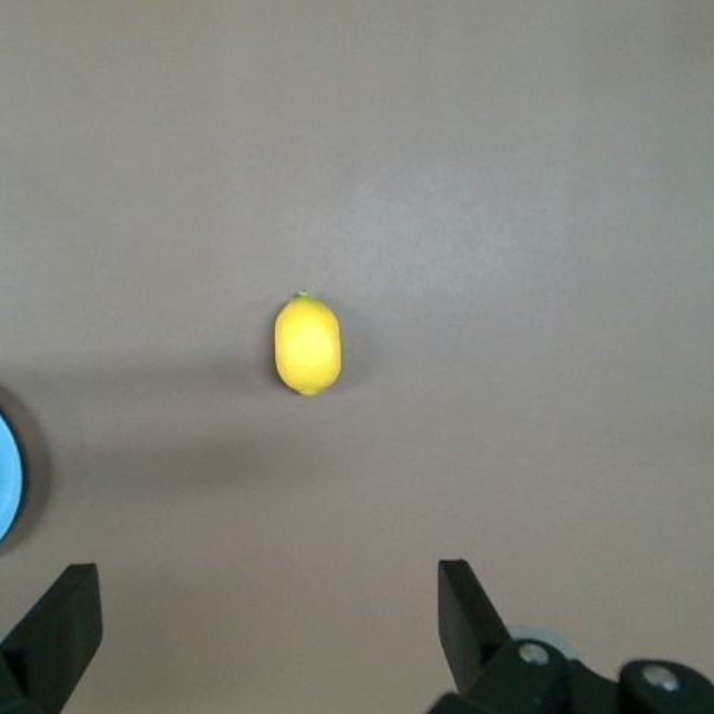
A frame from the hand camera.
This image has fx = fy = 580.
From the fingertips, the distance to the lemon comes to 33.4 cm.
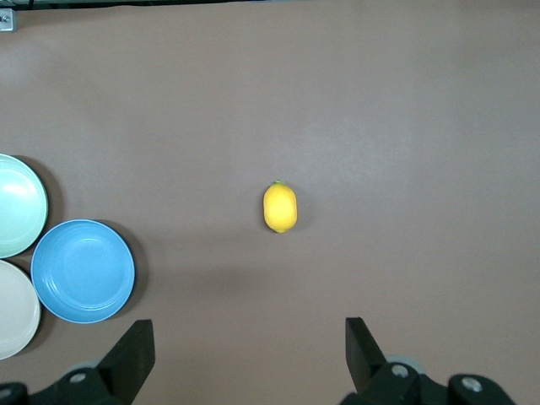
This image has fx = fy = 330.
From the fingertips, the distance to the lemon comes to 39.4 cm.
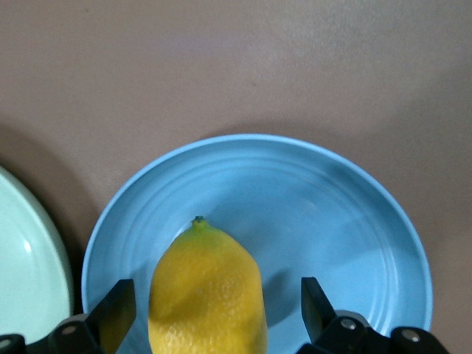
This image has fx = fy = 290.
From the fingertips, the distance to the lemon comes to 4.1 cm.
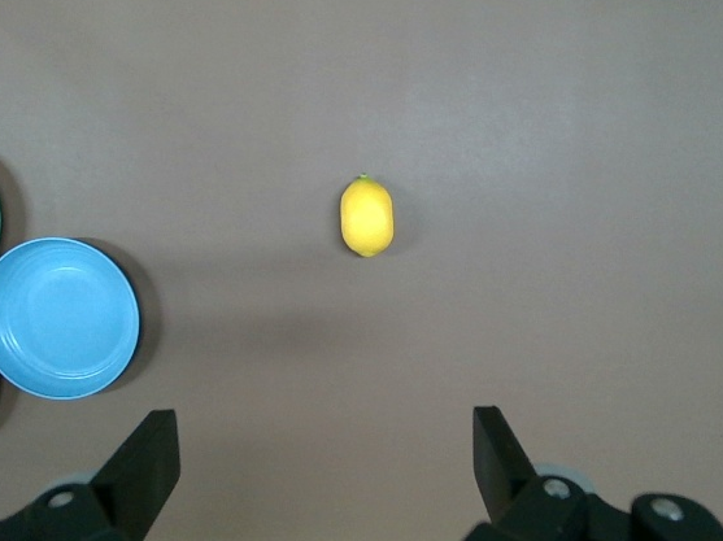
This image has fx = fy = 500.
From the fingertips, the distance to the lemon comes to 37.7 cm.
